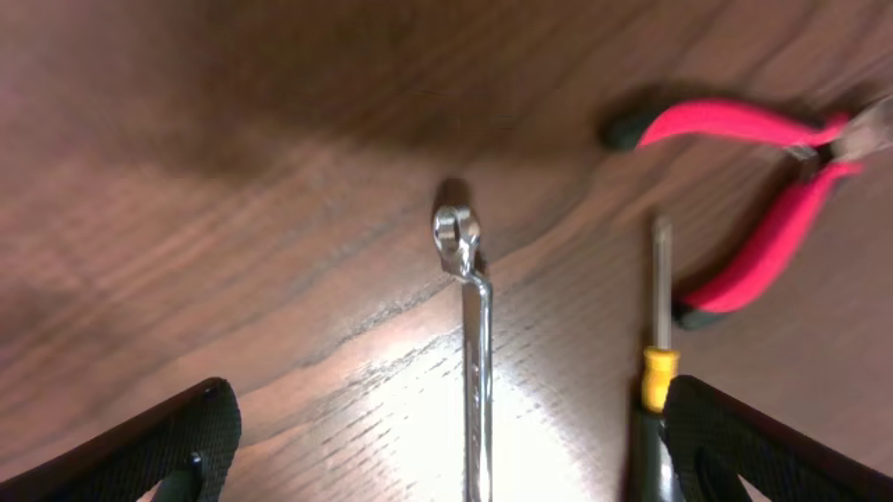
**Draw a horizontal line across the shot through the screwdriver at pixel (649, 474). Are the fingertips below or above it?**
In the shot, the fingertips are above the screwdriver at pixel (649, 474).

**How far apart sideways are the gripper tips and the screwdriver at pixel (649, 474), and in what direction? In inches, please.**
That's 3.4 inches to the right.

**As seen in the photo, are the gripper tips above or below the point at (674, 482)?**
In the photo, the gripper tips are above the point at (674, 482).

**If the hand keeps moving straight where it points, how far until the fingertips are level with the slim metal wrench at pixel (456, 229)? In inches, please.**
Roughly 3.2 inches.

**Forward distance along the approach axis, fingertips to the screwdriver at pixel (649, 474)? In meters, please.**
0.059 meters ahead.

